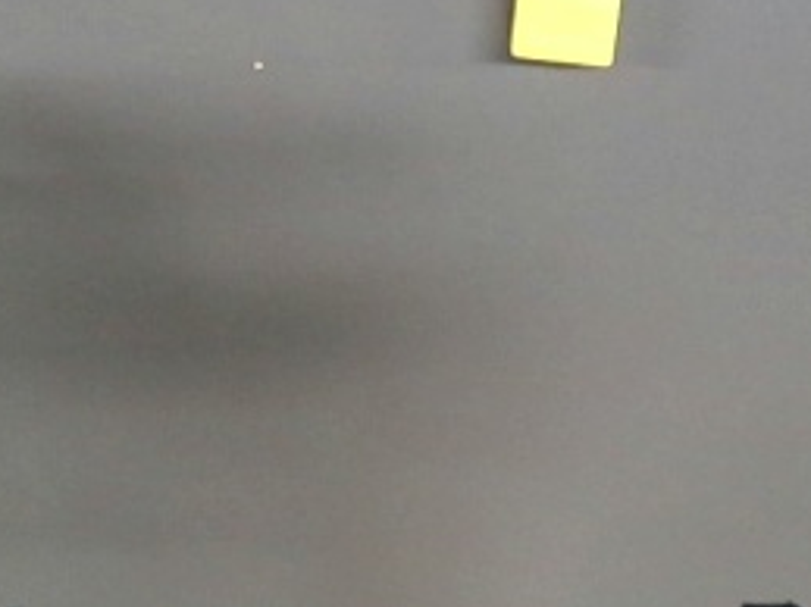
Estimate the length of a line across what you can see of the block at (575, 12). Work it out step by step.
Real size ≈ 5.1 cm
Endpoints: (513, 6), (619, 17)
Size in pixels = √((619 − 513)² + (17 − 6)²) = 107 px
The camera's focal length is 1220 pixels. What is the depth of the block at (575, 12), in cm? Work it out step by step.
Distance from the camera = focal length × real size / size in pixels = 1220 × 5.1 / 107 = 58.1 cm
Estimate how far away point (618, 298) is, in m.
0.660
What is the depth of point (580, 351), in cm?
66.7
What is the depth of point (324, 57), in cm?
63.6
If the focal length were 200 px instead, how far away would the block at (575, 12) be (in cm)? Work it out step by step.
Distance from the camera = focal length × real size / size in pixels = 200 × 5.1 / 107 = 9.5 cm
